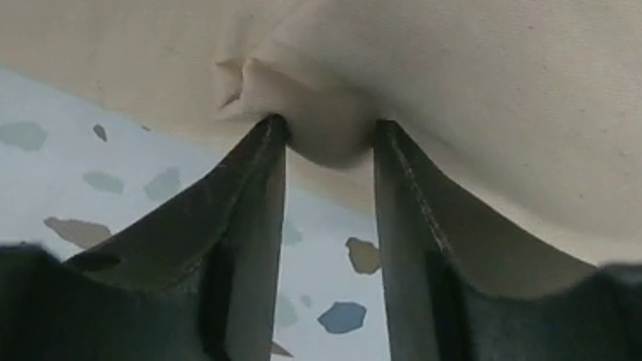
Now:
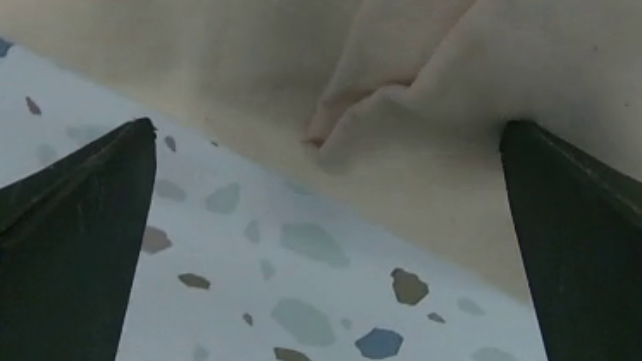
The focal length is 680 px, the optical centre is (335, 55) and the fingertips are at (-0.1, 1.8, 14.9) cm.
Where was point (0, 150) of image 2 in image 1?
out of view
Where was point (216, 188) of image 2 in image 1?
[155, 174]
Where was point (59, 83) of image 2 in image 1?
out of view
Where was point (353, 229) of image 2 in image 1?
[299, 202]
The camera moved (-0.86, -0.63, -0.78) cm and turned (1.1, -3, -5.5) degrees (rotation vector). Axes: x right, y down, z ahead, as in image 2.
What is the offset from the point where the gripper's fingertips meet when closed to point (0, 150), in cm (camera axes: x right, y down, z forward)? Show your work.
Match in image 1: out of view, so can't triangulate
Depth: about 20.3 cm
Right of the camera = (x - centre x) * depth / focal length = (0 - 335) * 20.3 / 680 = -10.0 cm
Down from the camera = (y - centre y) * depth / focal length = (150 - 55) * 20.3 / 680 = 2.8 cm
Offset = (right, down, depth) - fingertips = (-10.0, 2.8, 20.3) - (-0.1, 1.8, 14.9) = (-9.9, 1.0, 5.4) cm
Between the fingers? no
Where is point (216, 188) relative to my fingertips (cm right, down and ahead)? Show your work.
Match in image 1: (155, 174)
Lens distortion: small
With the camera's turn undone = (155, 174) rotated by (-1.1, 3, 5.5) degrees = (181, 170)
Shift in x = 181 - 216 = -35 px
Pixels from centre = 181 - 335 = -154 px
Depth = (focal length * move right - pixels from centre * move ahead) / shift = (680 * (-0.86) - (-154) * (-0.78)) / (-35) = (-584.8 - 120.12) / (-35) = -704.92 / (-35) = 20.1 cm
Right of the camera = (x - centre x) * depth / focal length = (216 - 335) * 20.1 / 680 = -3.5 cm
Down from the camera = (y - centre y) * depth / focal length = (188 - 55) * 20.1 / 680 = 3.9 cm
Offset = (right, down, depth) - fingertips = (-3.5, 3.9, 20.1) - (-0.1, 1.8, 14.9) = (-3.4, 2.1, 5.2) cm
Between the fingers? no
